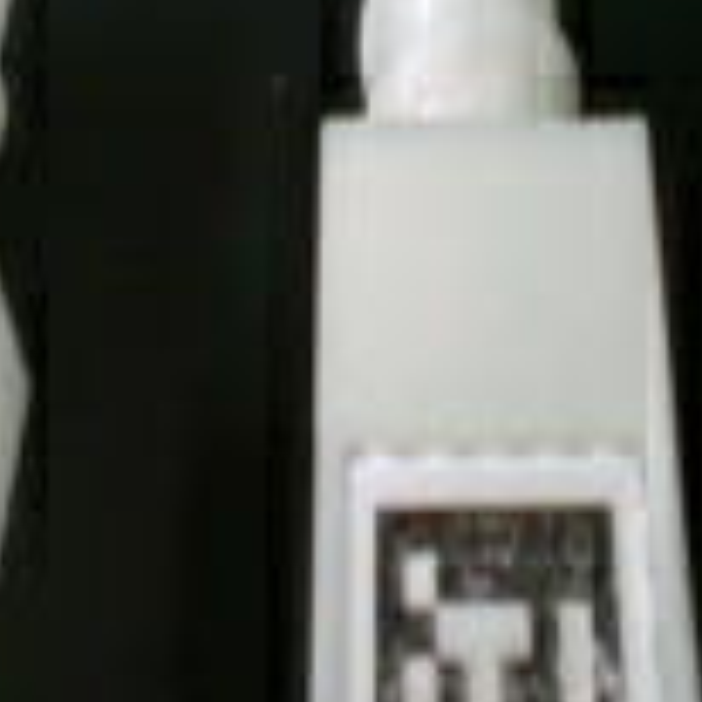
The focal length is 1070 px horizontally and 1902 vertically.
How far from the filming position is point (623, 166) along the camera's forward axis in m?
0.089

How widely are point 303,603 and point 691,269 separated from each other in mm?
51

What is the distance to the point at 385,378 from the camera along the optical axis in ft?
0.278

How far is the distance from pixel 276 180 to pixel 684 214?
1.97 inches

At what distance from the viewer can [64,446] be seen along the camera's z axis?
4.79 inches

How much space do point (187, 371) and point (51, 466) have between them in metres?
0.016

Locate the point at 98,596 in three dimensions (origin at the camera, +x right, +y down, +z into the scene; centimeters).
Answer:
(-2.6, 1.4, 11.7)

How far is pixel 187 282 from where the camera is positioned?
0.127 metres

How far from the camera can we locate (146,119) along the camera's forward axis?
0.441 feet

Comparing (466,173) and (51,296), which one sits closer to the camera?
(466,173)

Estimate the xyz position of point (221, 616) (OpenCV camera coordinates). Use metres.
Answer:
(-0.014, 0.016, 0.116)

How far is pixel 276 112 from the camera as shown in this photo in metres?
0.134

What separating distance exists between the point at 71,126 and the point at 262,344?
30mm

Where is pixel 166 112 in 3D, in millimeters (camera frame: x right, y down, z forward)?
(-23, -17, 135)

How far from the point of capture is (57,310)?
4.99 inches

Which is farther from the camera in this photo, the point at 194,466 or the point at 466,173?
the point at 194,466

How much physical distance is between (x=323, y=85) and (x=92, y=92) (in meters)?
0.028

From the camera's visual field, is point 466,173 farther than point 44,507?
No

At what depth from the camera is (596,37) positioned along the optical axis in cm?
13.7

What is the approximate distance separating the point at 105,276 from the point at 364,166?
0.159 ft

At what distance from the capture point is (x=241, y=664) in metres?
0.114
